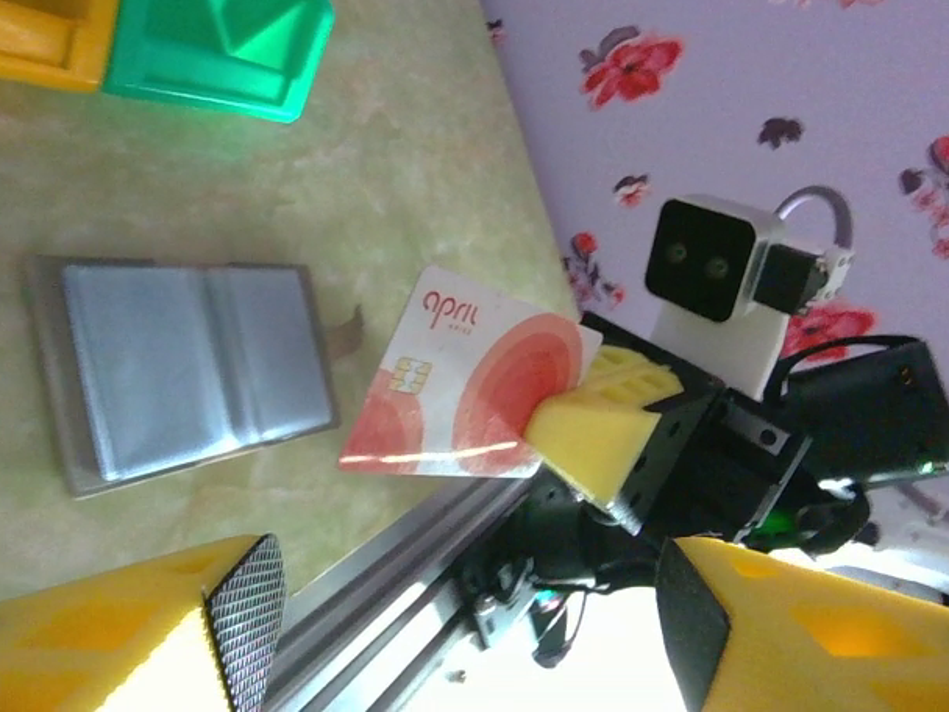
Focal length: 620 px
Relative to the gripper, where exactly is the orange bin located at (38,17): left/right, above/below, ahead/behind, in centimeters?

I'd say 17 cm to the left, 7 cm up and 20 cm forward.

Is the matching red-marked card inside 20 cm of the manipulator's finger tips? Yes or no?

yes

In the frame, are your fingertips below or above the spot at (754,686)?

The fingertips appear above the spot at (754,686) in the frame.

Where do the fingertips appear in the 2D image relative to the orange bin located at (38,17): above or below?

The fingertips appear below the orange bin located at (38,17) in the 2D image.

